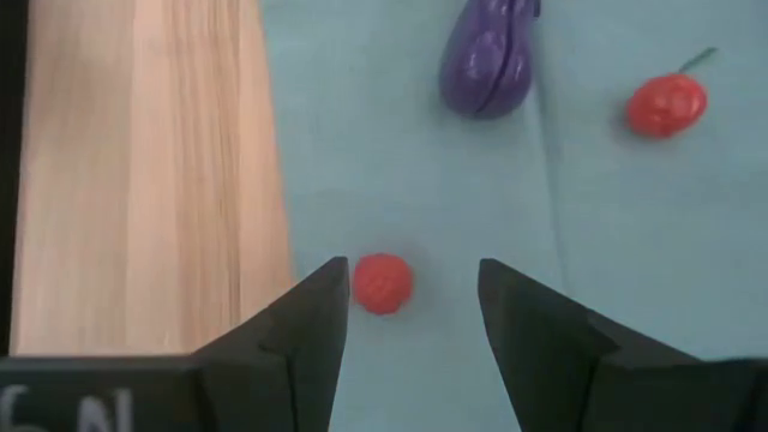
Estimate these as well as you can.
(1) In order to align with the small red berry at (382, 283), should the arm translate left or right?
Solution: left
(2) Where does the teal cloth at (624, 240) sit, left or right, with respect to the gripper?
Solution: right
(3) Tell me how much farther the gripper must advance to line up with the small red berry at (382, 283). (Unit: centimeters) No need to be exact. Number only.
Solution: 2
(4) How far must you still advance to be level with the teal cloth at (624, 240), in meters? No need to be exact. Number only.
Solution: 0.05
